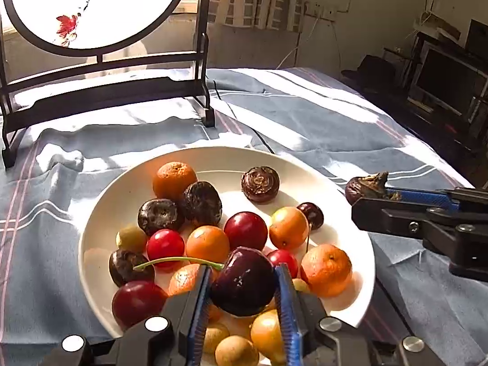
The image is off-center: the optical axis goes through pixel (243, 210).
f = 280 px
<question>Determine the 3D coordinates of the dark cherry in the camera frame, defined as x right, y down, z forward, and express them in cm.</question>
<answer>(0.0, 3.1, 10.7)</answer>
